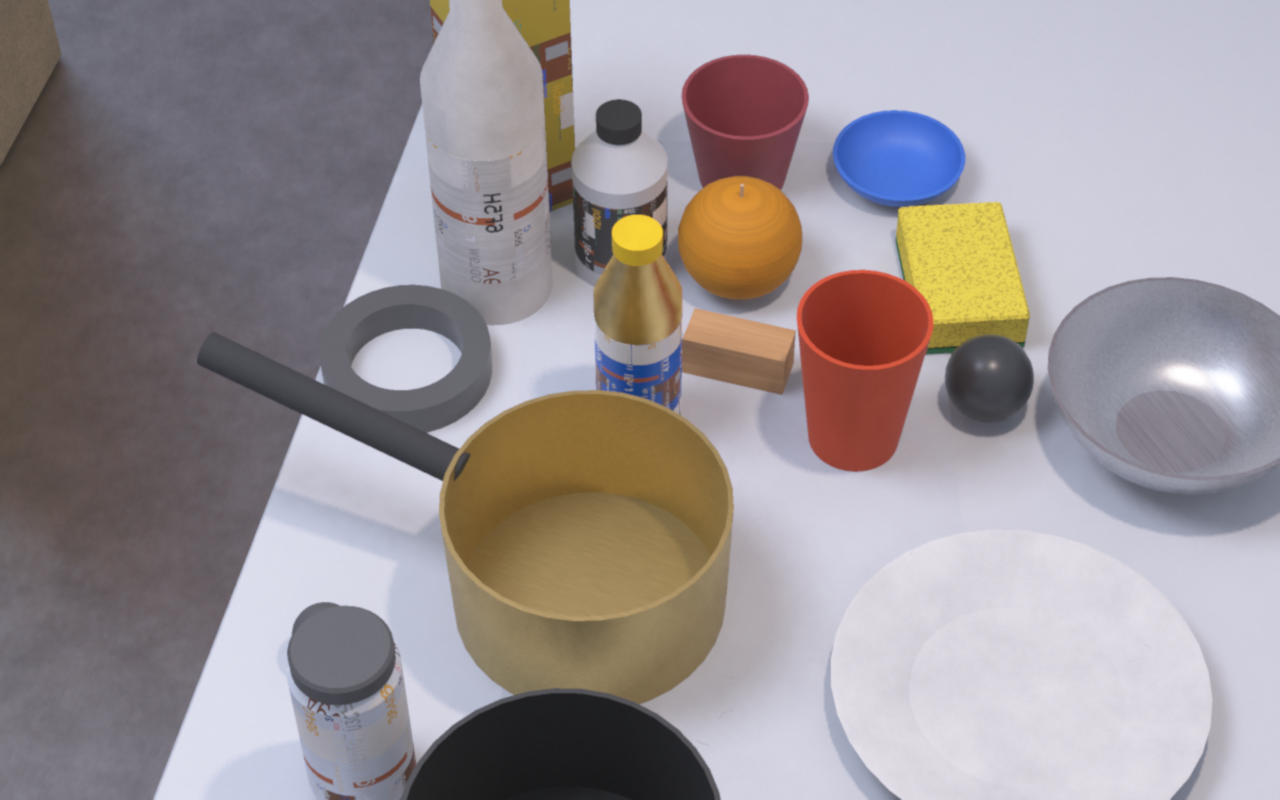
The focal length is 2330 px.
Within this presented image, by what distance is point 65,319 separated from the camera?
106.17 inches

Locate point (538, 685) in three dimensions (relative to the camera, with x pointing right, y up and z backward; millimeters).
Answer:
(-59, -165, -1343)

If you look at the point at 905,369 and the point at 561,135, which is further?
the point at 561,135

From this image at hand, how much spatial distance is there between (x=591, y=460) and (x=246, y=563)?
0.221 meters

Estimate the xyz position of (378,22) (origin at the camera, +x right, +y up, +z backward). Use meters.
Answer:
(-0.342, 0.494, -3.044)

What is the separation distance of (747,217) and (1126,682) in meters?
0.390

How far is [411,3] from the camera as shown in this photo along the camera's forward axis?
10.068ft

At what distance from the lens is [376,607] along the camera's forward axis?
1.408 metres

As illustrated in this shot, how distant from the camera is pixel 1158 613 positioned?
1379mm

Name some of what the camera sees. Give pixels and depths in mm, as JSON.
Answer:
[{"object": "block", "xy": [738, 351], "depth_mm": 1499}, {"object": "cup", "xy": [862, 334], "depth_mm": 1469}]

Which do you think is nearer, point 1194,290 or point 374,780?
point 374,780

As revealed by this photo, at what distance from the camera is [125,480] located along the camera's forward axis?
2538 mm

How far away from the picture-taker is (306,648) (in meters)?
1.235

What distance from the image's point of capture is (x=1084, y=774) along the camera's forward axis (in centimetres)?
132.2

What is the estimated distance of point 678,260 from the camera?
62.95 inches

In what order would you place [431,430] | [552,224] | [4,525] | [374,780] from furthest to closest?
[4,525]
[552,224]
[431,430]
[374,780]

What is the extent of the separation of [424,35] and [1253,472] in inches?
71.94

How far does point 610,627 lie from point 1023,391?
34.0 centimetres
